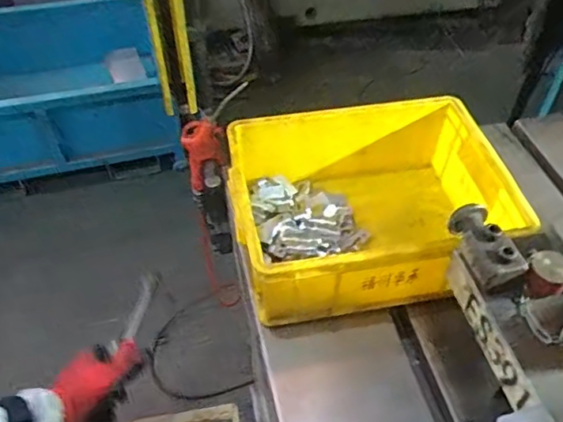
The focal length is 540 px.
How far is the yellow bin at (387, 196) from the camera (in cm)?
71.8
